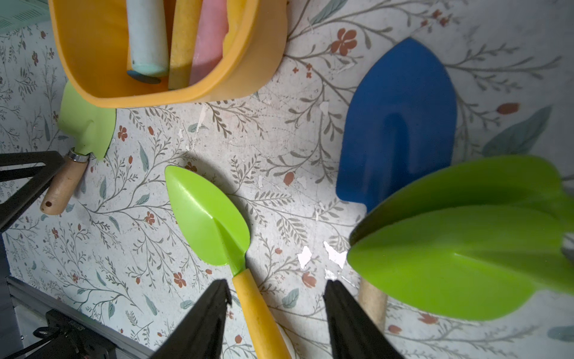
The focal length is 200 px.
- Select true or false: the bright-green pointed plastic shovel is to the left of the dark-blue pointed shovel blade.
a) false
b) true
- b
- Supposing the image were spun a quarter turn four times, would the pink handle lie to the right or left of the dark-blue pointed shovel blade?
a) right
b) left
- b
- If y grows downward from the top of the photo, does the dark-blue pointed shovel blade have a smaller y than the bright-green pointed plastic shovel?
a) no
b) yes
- b
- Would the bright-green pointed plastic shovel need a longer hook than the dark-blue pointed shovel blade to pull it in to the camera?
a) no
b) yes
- b
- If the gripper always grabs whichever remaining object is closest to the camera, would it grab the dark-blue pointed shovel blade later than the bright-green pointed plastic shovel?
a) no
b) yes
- a
